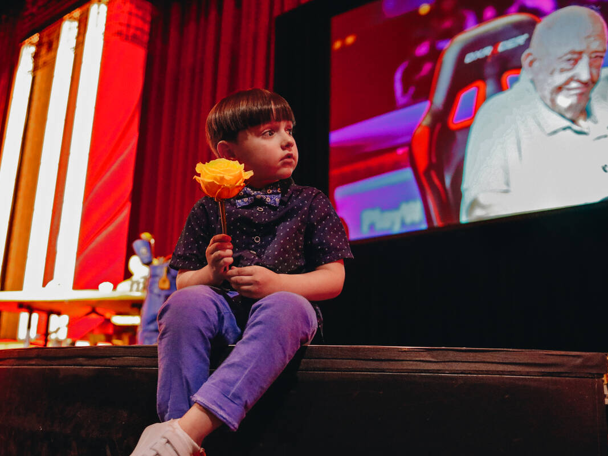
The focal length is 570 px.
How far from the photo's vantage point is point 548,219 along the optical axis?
2.14 metres

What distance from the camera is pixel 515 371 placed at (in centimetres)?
86

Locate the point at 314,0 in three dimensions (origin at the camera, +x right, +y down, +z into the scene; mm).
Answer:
(61, -1275, 3171)

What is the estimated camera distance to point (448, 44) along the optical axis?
254 centimetres

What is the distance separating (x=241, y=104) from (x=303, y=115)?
1.90 meters

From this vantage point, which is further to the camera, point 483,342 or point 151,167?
point 151,167

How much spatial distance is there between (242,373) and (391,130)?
1995mm

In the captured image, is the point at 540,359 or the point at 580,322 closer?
the point at 540,359

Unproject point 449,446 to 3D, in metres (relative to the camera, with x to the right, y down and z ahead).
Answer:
(0.22, 0.33, 0.85)

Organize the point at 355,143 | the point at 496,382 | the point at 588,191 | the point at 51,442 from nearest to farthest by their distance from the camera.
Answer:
the point at 496,382
the point at 51,442
the point at 588,191
the point at 355,143

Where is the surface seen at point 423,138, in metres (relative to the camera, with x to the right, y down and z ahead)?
(0.54, -0.40, 2.55)

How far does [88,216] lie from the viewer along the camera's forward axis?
13.2 ft

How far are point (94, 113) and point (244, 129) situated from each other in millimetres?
3418

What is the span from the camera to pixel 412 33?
2.70 meters

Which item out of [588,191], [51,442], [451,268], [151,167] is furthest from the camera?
[151,167]

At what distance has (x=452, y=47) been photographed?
2.53 m

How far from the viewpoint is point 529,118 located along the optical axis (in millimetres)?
2222

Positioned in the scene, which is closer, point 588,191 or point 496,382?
point 496,382

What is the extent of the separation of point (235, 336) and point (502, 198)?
1.52 metres

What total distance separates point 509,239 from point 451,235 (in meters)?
0.24

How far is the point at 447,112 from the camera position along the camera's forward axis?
2.49m

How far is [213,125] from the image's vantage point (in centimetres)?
132

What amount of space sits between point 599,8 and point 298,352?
193 cm
